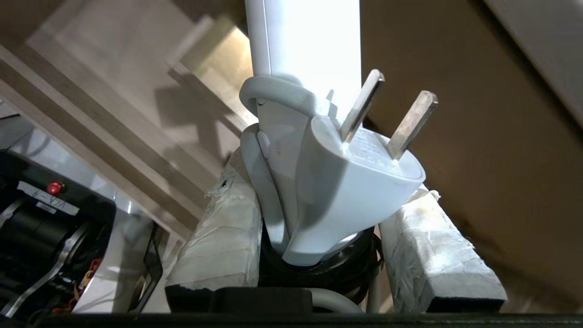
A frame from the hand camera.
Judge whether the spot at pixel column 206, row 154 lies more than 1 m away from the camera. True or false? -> false
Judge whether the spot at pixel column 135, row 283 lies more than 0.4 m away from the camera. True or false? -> true
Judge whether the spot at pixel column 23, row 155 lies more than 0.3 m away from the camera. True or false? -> true
